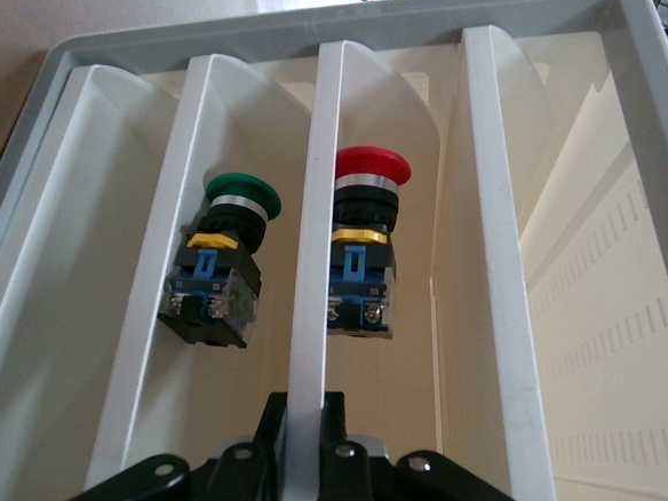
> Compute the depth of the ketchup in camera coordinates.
no ketchup visible
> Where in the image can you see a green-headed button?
229,257
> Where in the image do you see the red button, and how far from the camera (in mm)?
365,246, 177 millimeters
